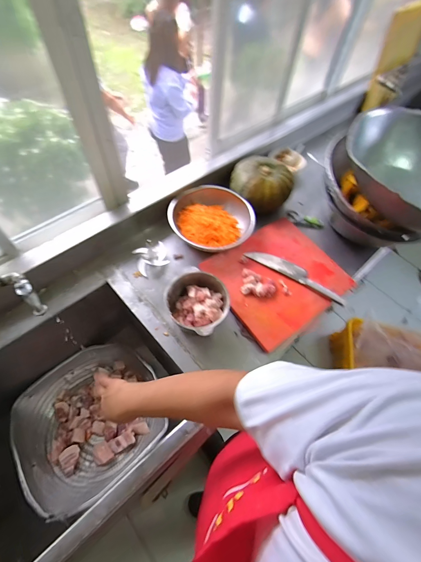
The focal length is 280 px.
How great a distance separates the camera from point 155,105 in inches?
84.93

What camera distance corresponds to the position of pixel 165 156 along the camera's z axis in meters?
2.694

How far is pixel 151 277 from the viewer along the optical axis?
0.876 metres

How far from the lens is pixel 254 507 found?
10.02 inches

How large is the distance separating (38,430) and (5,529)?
0.261m

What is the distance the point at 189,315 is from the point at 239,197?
0.443 metres

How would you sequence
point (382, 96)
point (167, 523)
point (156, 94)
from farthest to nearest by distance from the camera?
point (156, 94) → point (382, 96) → point (167, 523)

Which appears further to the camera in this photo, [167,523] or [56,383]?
[167,523]

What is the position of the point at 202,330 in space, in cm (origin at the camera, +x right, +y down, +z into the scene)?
(-2.0, 12.5, 69.5)

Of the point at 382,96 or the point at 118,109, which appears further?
the point at 118,109

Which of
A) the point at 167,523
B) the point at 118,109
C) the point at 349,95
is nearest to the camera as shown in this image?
the point at 167,523

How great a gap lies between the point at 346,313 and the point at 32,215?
5.657 feet

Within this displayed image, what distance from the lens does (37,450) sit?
2.950 feet

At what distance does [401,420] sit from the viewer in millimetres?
198

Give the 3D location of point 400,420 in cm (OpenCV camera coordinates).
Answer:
(13.6, 10.0, 19.8)

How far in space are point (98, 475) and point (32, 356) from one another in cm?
45.8

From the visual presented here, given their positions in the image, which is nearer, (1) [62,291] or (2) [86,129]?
(2) [86,129]

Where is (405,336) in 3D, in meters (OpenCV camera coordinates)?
(0.945, 0.269, 1.339)

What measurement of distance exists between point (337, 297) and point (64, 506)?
1.005 metres

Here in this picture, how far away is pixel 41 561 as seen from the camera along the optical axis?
1.755ft

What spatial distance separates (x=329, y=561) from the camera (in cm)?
18.5

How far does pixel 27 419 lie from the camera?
91.6 centimetres

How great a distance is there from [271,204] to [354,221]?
0.271 meters
